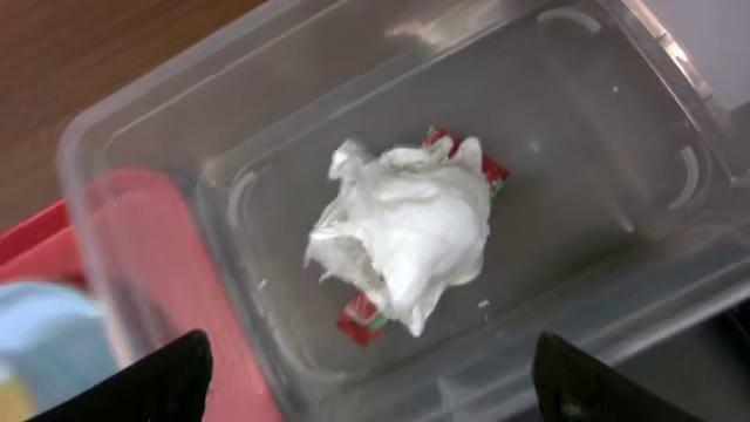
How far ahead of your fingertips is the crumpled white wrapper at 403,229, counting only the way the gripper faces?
9.0 centimeters
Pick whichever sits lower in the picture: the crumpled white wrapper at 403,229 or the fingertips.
the fingertips
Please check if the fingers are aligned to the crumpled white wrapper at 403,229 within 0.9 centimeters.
no
